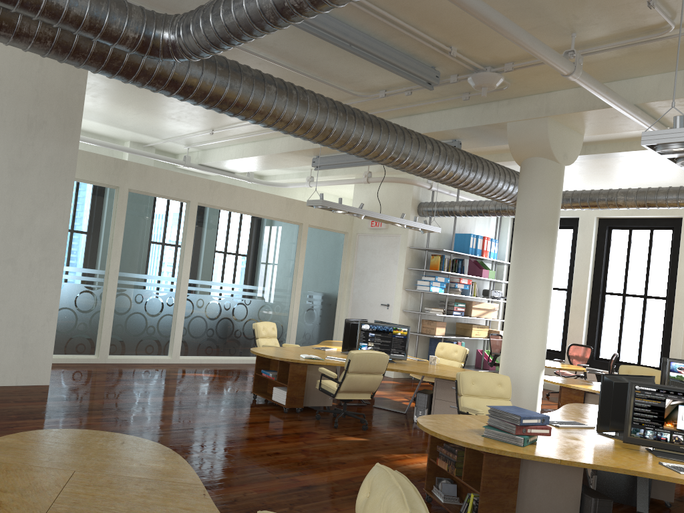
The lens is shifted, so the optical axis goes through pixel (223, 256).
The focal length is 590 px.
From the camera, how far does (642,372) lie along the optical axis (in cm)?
993

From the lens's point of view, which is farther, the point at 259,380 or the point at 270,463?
the point at 259,380

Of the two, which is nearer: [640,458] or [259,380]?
[640,458]

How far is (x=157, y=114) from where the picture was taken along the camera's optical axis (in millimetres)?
10551

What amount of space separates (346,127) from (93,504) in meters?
5.03

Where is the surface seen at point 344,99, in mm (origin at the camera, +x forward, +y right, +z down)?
(8492, 1730, -2246)

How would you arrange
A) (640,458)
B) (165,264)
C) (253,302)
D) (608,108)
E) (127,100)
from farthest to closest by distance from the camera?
(253,302), (165,264), (127,100), (608,108), (640,458)

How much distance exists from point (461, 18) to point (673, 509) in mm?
5166

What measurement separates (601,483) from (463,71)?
4.62 meters

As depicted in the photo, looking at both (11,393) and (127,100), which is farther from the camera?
(127,100)

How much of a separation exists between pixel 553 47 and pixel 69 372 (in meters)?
7.51

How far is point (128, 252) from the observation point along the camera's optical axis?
10.4 meters

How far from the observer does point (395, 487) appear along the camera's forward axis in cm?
235

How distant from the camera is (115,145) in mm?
12086

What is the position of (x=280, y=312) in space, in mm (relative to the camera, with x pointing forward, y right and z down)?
(12606, 1203, 1187)

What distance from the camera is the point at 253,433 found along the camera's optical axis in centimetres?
672

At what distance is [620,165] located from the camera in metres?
10.4

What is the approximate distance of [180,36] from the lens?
4406 mm

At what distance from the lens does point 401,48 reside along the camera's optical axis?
648 cm

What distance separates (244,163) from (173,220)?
2541mm

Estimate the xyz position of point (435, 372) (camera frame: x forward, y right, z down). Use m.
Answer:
(8.26, 2.95, 1.62)

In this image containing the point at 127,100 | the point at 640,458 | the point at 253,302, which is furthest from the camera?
the point at 253,302

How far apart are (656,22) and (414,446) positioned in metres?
4.93
